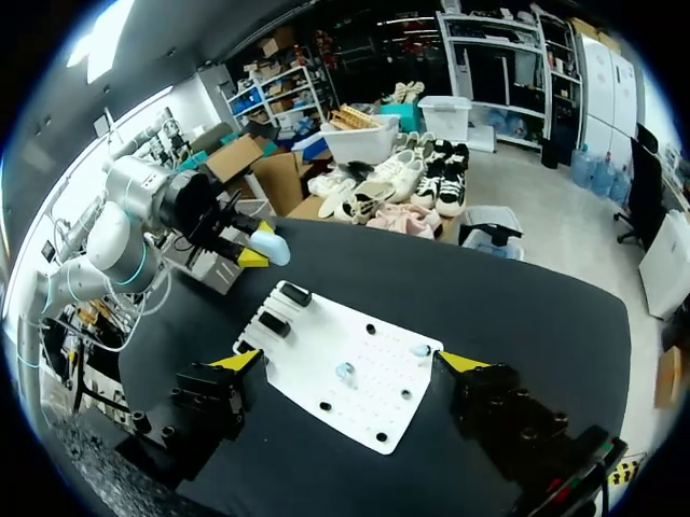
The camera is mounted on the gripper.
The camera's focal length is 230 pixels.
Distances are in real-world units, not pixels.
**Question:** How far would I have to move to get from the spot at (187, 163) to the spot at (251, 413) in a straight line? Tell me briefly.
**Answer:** The distance is about 2.206 m.

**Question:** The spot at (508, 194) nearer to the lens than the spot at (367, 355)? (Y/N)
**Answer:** N

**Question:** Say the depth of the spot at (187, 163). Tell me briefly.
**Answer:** Depth: 1.527 m.

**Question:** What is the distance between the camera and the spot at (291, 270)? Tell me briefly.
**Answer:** Maybe 0.432 m.

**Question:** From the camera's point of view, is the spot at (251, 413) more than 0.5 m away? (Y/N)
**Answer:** N

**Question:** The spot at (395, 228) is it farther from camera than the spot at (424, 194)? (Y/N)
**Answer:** N

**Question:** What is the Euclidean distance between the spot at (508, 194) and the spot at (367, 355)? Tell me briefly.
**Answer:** About 1.950 m apart.

